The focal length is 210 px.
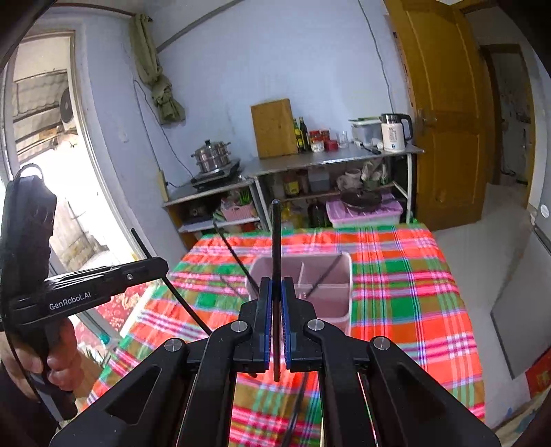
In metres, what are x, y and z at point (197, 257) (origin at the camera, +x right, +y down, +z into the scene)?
(-0.246, 0.086, 0.649)

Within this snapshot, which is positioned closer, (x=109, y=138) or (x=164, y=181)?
(x=109, y=138)

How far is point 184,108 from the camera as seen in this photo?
1.481m

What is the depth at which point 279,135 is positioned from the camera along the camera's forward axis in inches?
58.85

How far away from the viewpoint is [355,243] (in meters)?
0.524

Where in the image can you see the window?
(45, 138)

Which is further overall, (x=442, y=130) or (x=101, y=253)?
(x=101, y=253)

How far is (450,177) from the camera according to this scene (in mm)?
1156

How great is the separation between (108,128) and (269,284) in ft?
4.875

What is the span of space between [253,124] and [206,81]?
57.6 centimetres

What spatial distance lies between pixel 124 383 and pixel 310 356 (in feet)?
0.221

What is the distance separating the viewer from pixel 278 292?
0.113 m

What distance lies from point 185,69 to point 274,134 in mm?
996

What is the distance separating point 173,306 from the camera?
0.468 m

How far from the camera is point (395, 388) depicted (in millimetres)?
44

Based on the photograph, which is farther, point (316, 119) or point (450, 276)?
point (316, 119)

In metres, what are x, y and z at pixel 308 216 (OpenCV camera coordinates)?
(0.295, -0.121, 1.802)

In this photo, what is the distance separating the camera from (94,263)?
253.1 centimetres
